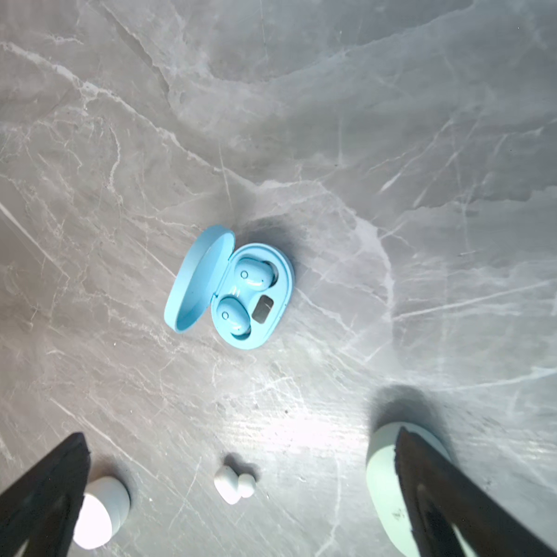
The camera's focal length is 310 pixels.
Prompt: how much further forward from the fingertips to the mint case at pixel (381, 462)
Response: 3.5cm.

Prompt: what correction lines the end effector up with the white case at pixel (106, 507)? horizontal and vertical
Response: Left 10.7cm, down 17.2cm.

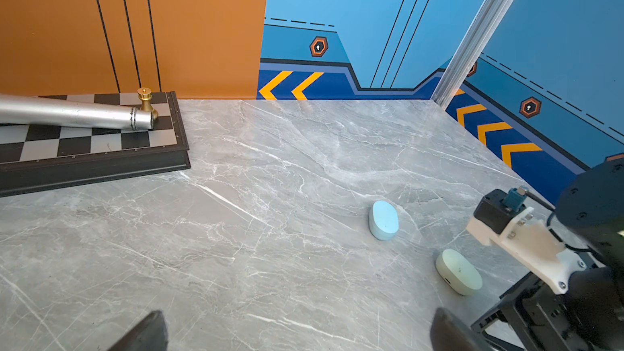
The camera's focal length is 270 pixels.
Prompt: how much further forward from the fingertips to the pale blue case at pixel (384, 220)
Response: 27.1cm.

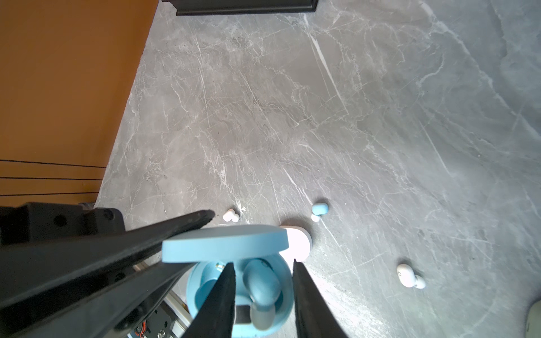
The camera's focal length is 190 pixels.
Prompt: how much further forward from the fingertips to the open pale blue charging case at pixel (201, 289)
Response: 0.6cm.

